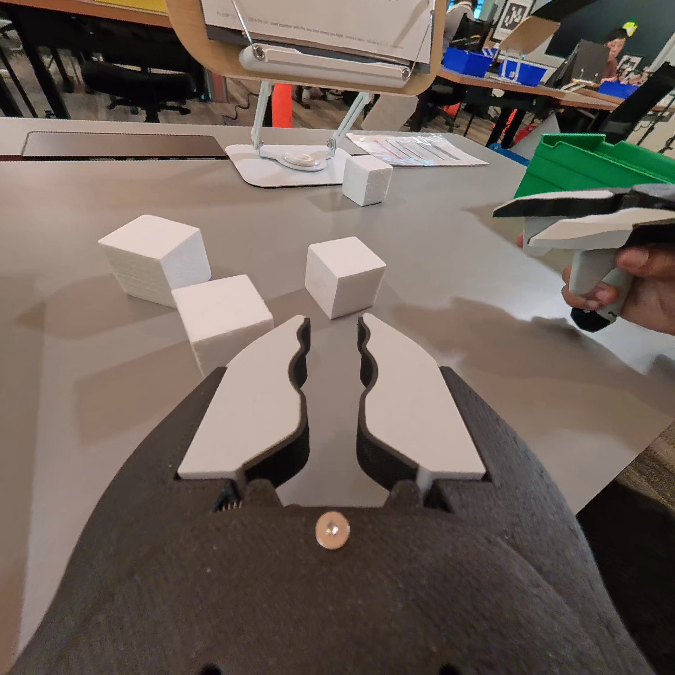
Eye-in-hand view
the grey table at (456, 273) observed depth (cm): 33.4
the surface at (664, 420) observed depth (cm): 23.3
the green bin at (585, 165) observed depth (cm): 40.9
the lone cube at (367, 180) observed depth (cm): 38.6
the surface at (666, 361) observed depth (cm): 28.1
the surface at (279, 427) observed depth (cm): 7.3
